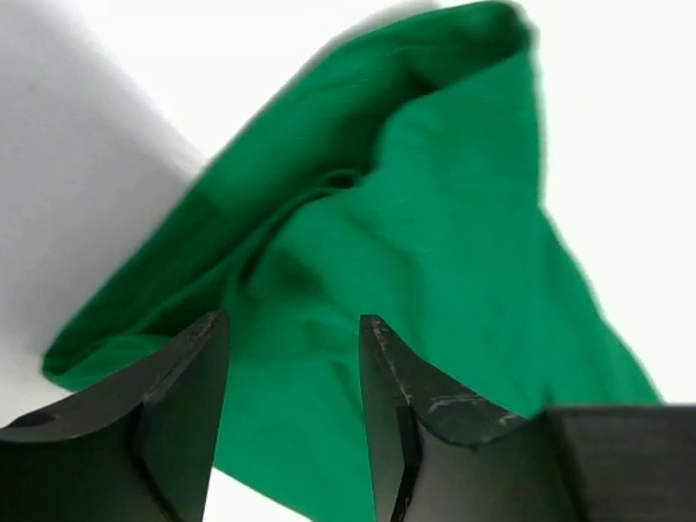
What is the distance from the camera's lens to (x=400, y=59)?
16.4cm

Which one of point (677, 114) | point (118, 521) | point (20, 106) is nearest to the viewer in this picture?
point (118, 521)

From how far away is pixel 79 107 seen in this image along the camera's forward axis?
0.14 meters

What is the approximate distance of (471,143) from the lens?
0.17 meters

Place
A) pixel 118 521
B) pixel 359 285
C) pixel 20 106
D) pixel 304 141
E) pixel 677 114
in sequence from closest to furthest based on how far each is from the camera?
1. pixel 118 521
2. pixel 20 106
3. pixel 304 141
4. pixel 359 285
5. pixel 677 114

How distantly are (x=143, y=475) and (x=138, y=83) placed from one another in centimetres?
11.3

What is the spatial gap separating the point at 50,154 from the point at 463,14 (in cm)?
13.0

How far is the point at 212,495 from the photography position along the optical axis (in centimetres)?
23.9

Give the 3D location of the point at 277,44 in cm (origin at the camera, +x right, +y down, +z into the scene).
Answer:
(-2.1, -6.5, 15.6)

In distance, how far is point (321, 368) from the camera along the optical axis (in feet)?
0.69

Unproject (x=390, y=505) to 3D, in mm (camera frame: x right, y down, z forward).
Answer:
(8, 44, 95)

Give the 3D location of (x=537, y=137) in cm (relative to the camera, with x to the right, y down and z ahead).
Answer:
(6.4, -4.2, 18.2)

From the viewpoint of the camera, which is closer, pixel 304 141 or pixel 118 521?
pixel 118 521

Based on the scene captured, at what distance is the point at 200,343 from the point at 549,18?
0.523ft

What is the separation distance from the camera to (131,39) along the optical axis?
0.14 m

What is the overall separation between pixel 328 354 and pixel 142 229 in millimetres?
84

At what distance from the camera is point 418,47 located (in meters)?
0.16

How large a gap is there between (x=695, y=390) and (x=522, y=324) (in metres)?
0.19

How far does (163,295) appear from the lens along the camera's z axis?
17.7cm

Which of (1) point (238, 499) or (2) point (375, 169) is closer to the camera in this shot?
(2) point (375, 169)

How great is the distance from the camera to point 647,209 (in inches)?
9.76

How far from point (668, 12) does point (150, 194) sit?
0.643ft

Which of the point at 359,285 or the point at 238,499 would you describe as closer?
the point at 359,285
